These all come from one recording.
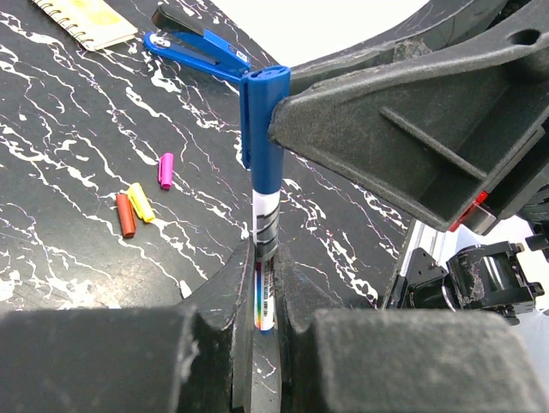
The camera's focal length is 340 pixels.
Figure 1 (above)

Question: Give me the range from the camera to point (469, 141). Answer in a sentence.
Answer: The distance from the camera to point (469, 141) comes out to 0.123 metres.

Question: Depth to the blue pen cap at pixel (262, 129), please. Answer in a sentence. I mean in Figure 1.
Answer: The z-distance from the camera to the blue pen cap at pixel (262, 129) is 0.101 metres.

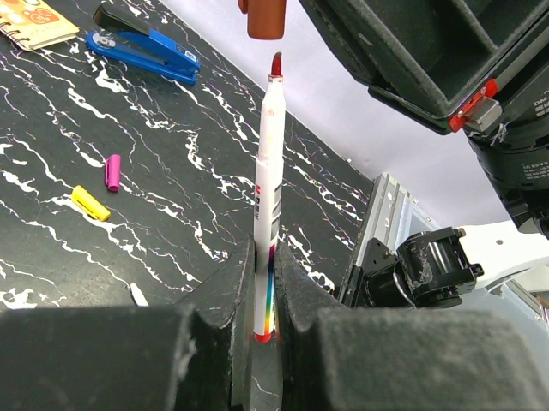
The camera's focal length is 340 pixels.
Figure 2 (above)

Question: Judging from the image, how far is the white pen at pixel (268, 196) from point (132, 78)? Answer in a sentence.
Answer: Measured point to point, the white pen at pixel (268, 196) and point (132, 78) are 0.418 metres apart.

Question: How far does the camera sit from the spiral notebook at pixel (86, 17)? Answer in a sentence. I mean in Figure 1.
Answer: The spiral notebook at pixel (86, 17) appears at a camera distance of 0.420 metres.

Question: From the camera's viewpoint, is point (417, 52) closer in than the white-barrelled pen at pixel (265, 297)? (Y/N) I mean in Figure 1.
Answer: Y

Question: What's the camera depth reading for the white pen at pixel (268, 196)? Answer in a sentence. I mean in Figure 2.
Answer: The distance from the camera to the white pen at pixel (268, 196) is 0.127 metres.

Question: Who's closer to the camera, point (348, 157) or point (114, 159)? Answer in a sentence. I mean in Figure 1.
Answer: Of point (348, 157) and point (114, 159), nearest the camera position is point (348, 157).

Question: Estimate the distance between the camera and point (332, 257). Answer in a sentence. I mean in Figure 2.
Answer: The distance from the camera to point (332, 257) is 0.484 metres.

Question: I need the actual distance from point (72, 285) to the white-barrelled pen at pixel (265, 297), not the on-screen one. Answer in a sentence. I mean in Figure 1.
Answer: The actual distance between point (72, 285) and the white-barrelled pen at pixel (265, 297) is close to 0.218 metres.

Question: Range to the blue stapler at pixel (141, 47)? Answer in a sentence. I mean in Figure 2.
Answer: Relative to the camera, the blue stapler at pixel (141, 47) sits at a depth of 0.457 metres.

